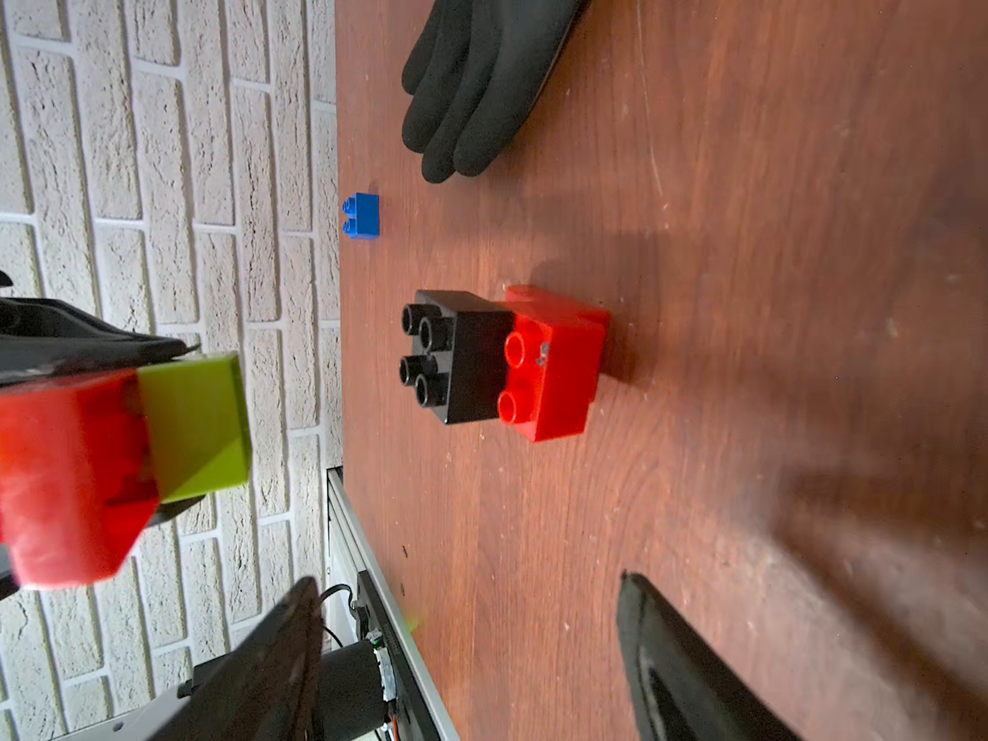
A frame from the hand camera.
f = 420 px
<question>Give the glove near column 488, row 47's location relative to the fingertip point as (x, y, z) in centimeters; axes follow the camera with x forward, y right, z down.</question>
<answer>(5.6, 0.5, -15.8)</answer>
